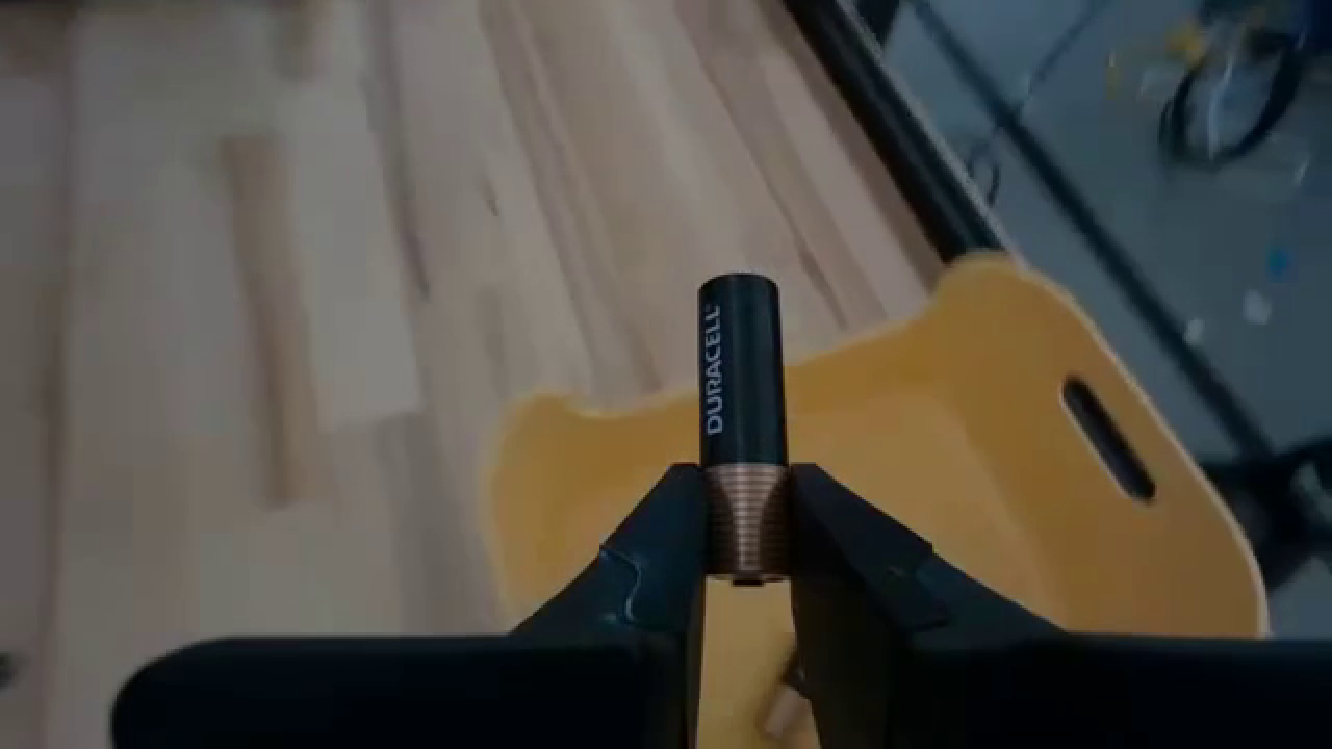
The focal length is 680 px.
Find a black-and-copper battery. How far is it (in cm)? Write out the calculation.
Position in the image: (741, 388)
Edge pixels: (739, 275), (746, 583)
Span in pixels = √((746 - 739)² + (583 - 275)²) = 308 px
True span ≈ 4.9 cm
Distance = focal length × true span / span in pixels = 680 × 4.9 / 308 = 10.8 cm
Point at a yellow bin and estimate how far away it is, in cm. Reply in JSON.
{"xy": [927, 412], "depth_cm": 28.8}
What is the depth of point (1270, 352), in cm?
136.3
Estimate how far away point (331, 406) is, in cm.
27.9
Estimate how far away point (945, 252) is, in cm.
33.5
